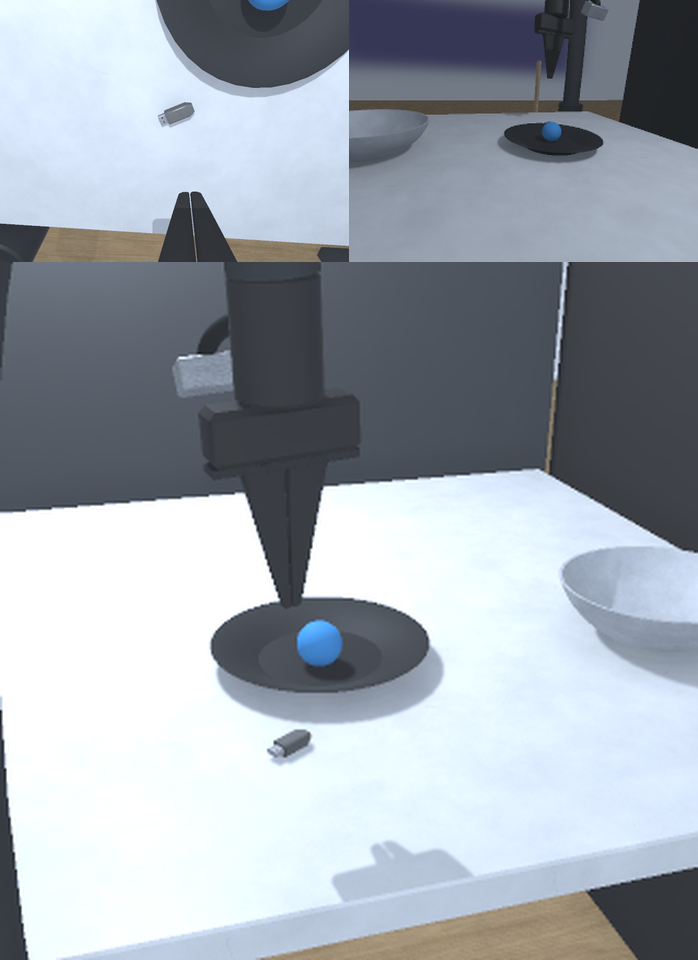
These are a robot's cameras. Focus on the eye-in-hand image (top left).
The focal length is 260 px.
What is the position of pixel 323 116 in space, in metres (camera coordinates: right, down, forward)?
(0.160, -0.016, 0.281)

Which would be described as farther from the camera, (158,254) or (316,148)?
(158,254)

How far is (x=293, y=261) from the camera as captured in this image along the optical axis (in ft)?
4.399

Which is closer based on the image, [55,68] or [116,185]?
[55,68]

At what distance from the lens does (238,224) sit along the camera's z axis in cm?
34.2

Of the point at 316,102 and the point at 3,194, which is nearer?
the point at 316,102

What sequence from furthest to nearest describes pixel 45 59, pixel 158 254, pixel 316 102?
pixel 158 254
pixel 316 102
pixel 45 59

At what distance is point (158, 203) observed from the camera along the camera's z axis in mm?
320

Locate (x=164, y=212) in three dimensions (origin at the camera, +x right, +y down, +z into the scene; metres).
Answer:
(-0.013, 0.101, 0.326)

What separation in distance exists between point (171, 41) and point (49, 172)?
19.6 cm

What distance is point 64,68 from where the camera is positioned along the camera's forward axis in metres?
0.245

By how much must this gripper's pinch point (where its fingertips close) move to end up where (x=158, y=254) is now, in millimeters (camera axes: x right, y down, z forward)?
(-85, 556, 1104)

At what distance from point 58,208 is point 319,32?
33.4cm

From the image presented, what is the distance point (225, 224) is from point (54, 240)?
1.116 metres

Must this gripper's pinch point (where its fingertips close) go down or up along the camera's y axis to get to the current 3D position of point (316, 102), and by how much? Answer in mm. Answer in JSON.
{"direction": "up", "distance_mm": 70}

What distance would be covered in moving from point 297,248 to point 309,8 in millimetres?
1365

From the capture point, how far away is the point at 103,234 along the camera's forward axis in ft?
3.915

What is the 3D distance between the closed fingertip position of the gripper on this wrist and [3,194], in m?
0.252

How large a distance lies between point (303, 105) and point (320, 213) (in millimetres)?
160

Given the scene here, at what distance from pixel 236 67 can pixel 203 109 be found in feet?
0.184

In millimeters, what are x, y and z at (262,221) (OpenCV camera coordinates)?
(115, 118, 341)

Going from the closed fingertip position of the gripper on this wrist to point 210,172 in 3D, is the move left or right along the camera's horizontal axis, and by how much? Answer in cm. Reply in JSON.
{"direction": "right", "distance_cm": 3.3}

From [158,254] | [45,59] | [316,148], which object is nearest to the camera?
[45,59]

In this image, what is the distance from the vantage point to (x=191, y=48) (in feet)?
0.738

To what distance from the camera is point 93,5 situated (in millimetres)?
224

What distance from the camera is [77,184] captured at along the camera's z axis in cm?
30.1

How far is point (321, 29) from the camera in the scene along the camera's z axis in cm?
23.3
